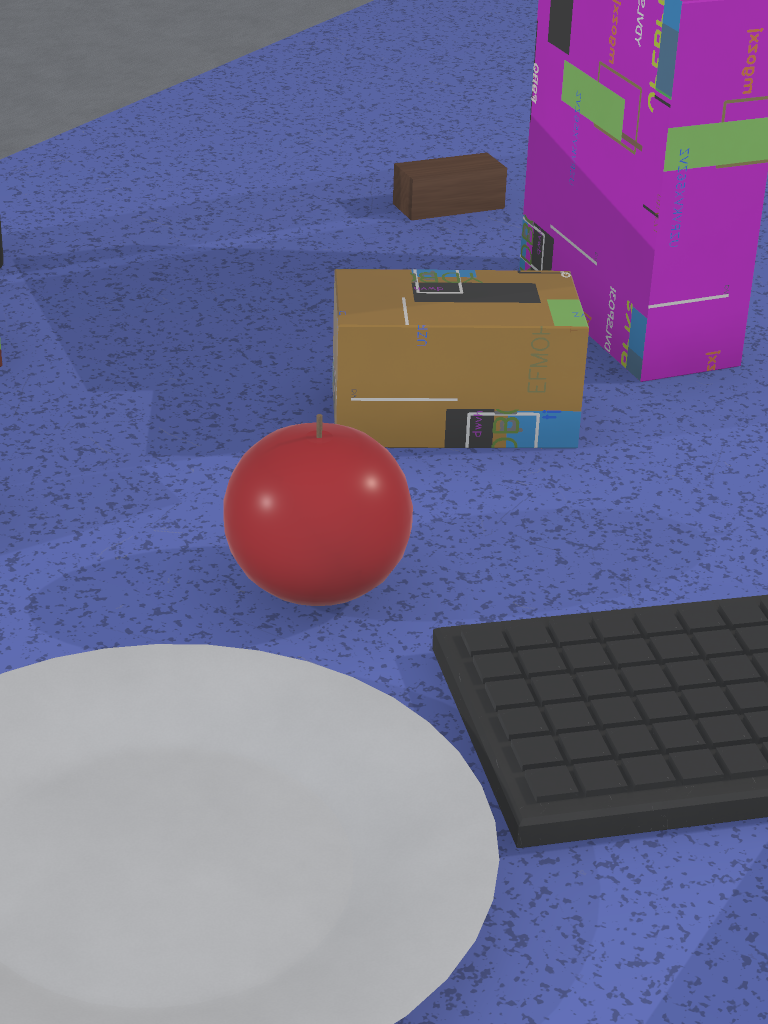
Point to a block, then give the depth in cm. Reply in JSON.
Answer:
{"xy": [449, 186], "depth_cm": 122.8}

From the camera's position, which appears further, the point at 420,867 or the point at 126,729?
the point at 126,729

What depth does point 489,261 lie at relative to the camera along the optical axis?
3.859 feet

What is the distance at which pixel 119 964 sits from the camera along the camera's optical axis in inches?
25.26

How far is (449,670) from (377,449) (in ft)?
0.338

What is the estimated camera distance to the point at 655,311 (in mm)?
1019

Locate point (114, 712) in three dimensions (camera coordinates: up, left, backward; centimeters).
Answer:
(-7.9, 10.6, -75.2)

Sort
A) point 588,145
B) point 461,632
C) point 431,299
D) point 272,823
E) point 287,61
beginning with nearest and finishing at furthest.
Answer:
1. point 272,823
2. point 461,632
3. point 431,299
4. point 588,145
5. point 287,61

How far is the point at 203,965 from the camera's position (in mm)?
643

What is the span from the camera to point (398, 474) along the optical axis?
0.821 metres

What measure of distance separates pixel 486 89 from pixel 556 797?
2.852 feet

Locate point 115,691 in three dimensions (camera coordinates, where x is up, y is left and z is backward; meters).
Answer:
(-0.071, 0.106, -0.760)

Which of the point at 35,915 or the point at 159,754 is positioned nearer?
the point at 35,915

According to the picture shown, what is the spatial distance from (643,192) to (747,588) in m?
0.245

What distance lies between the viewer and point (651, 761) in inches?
28.53

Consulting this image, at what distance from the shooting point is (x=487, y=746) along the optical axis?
736 mm

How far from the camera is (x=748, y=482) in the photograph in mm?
947

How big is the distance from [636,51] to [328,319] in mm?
234
